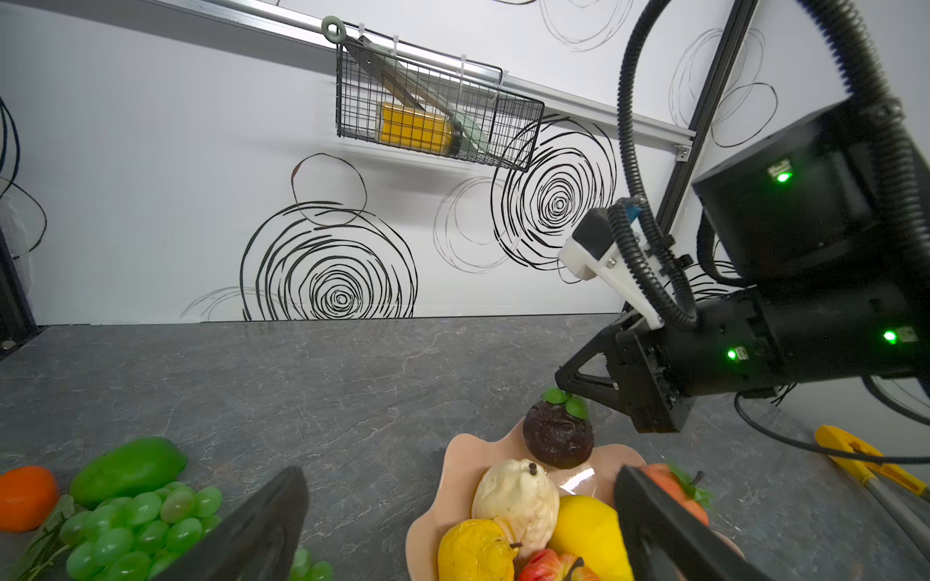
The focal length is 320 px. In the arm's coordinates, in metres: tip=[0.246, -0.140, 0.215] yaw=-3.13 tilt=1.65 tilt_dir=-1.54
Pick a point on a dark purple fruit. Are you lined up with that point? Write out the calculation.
Dark purple fruit: pixel (557, 437)
Going straight down, the gripper lands: below the image
Offset right in the image ≈ 0.104 m
Offset up in the image ≈ 0.148 m
Image right, in the arm's axes = (cos(yaw), sin(yaw)) = (cos(-3.13), sin(-3.13)) = (-1.000, -0.012)
Image up, in the arm's axes = (-sin(yaw), cos(yaw)) = (0.012, -1.000)
Move = offset right × image right + offset up × image up = 0.104 × (-1.000, -0.012) + 0.148 × (0.012, -1.000) = (-0.102, -0.149) m
Goal = tip + move = (0.246, -0.140) + (-0.102, -0.149) = (0.144, -0.289) m
Length of the move = √((-0.102)² + (-0.149)²) = 0.181 m
Lined up (within 0.02 m)? 0.181 ≥ 0.02, so no
